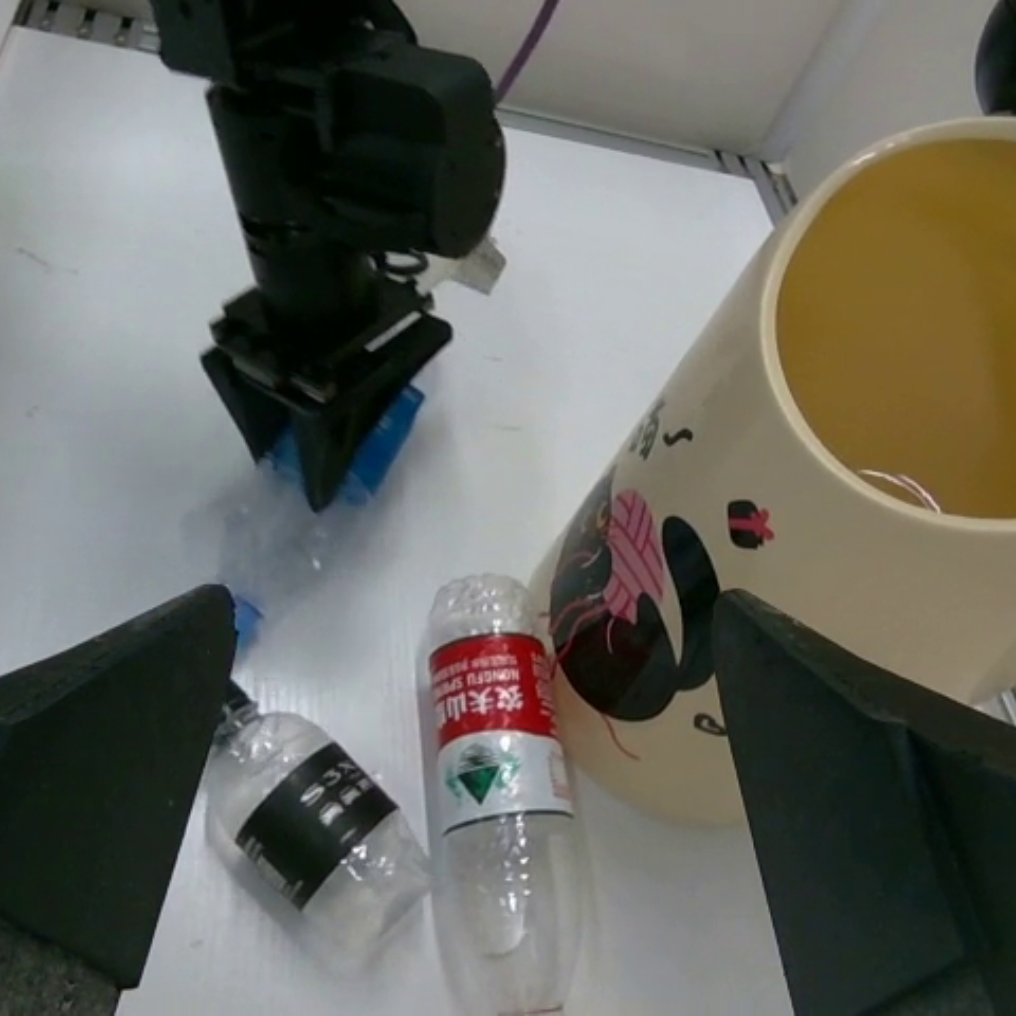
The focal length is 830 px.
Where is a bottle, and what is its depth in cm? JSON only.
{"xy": [509, 873], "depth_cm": 36.4}
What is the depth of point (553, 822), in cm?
37.9
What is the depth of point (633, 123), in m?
0.90
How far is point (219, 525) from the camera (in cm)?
47.3
